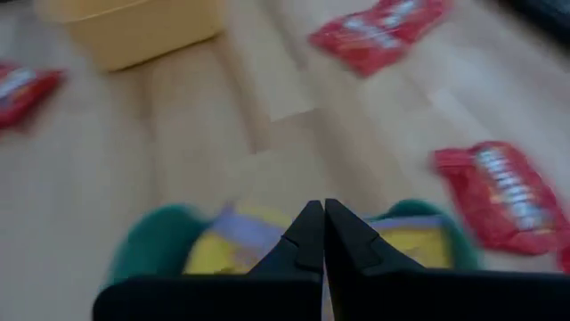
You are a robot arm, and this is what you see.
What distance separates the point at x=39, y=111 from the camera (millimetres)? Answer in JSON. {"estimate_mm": 254}
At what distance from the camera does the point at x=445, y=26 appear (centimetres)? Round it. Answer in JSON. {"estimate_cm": 30}
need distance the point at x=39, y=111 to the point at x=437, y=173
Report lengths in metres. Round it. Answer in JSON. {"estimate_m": 0.34}
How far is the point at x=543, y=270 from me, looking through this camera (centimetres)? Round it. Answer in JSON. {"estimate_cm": 17}
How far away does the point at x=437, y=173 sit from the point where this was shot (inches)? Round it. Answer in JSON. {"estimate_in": 8}
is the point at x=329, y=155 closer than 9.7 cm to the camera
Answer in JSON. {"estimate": false}
